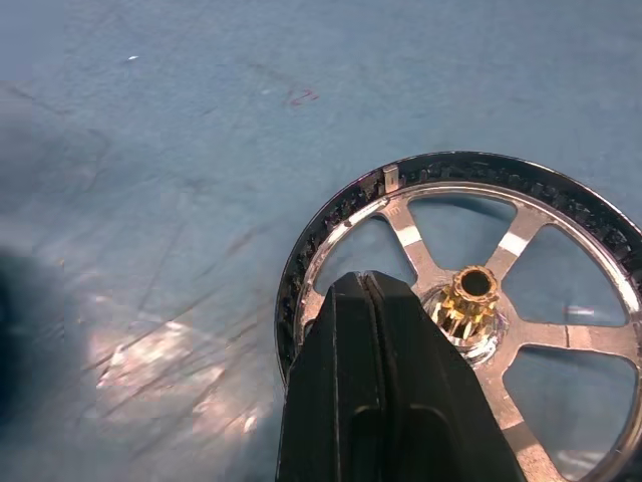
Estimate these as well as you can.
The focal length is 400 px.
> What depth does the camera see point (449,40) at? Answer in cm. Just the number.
18.1
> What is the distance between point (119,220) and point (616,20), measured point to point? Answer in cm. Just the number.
24.0
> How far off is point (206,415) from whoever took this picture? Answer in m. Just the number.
0.108
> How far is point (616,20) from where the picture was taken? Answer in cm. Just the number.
19.0
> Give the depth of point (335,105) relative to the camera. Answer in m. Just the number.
0.164
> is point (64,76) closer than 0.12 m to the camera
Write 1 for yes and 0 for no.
0
